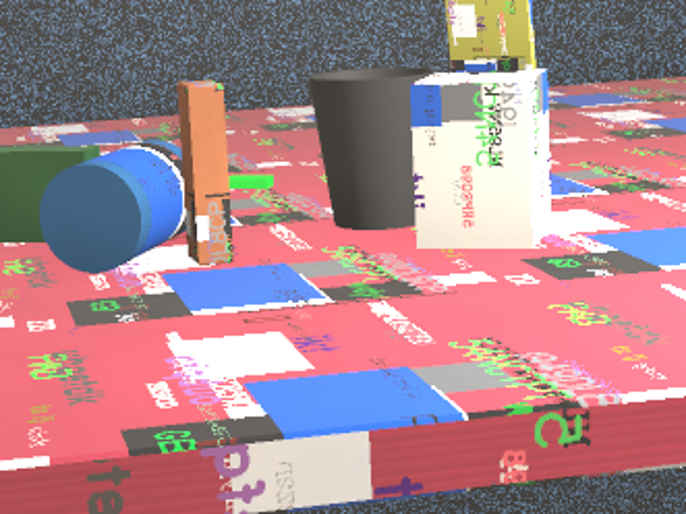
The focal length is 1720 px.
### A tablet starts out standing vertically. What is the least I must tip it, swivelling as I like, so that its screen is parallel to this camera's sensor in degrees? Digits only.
11

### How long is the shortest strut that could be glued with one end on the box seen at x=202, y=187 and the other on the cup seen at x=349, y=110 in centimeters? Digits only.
8.3

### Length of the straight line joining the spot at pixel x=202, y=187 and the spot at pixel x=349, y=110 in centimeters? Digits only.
11.9

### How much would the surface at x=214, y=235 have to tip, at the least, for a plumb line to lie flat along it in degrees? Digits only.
0

